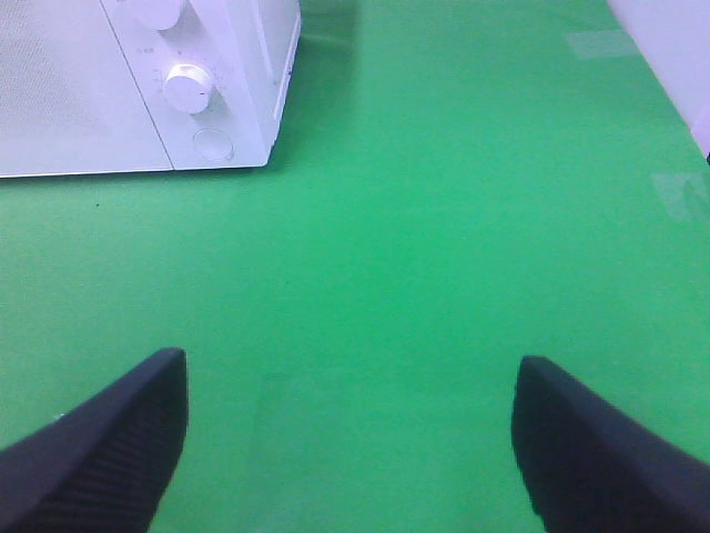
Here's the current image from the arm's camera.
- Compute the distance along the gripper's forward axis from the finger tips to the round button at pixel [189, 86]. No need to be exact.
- 14 in.
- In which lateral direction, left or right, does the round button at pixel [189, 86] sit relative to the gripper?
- I'd say left.
